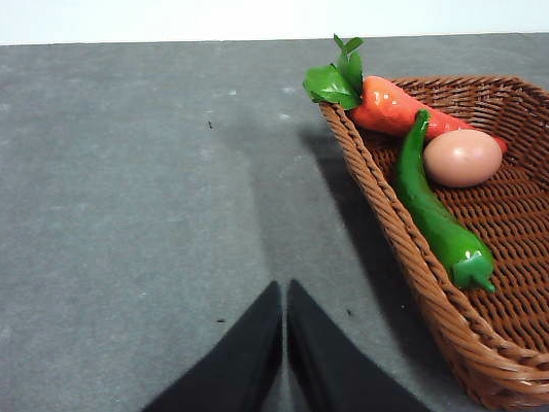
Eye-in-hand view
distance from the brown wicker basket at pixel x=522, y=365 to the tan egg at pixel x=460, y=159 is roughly 19.3cm
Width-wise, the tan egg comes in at 5.7cm.
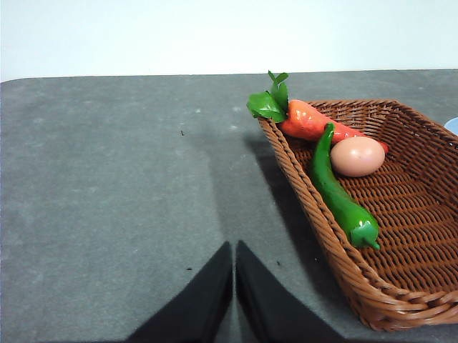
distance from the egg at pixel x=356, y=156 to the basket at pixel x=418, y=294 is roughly 19.0cm
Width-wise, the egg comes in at 5.7cm.
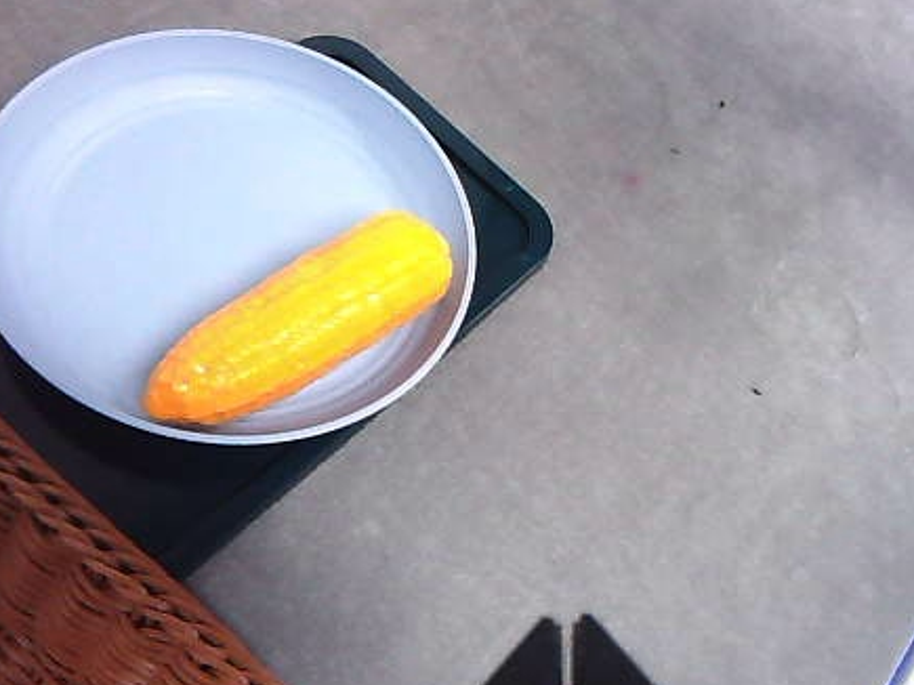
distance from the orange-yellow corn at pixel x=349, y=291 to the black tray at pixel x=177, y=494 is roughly 10.5cm
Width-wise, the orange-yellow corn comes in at 4.5cm.
